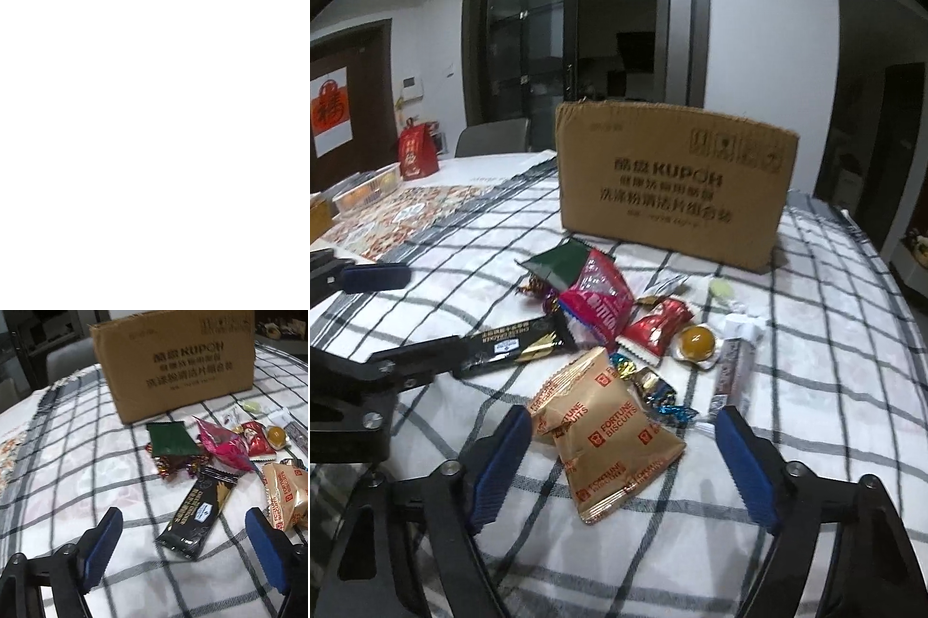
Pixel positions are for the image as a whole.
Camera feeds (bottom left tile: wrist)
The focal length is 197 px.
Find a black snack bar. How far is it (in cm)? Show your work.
Position in the image: (201, 513)
Endpoints: (182, 501), (215, 519)
Apparent span = sqrt((215 - 182)^2 + (519 - 501)^2) = 38 px
Actual span: about 3.4 cm
Depth = focal length * actual span / apparent span = 197 * 3.4 / 38 = 17.6 cm
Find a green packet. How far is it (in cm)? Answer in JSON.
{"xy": [171, 438], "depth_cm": 21.1}
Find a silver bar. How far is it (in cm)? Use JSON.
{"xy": [303, 440], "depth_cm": 20.4}
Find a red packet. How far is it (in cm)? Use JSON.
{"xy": [257, 440], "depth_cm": 20.8}
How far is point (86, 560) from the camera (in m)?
0.067
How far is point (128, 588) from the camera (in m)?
0.134
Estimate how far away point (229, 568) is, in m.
0.138
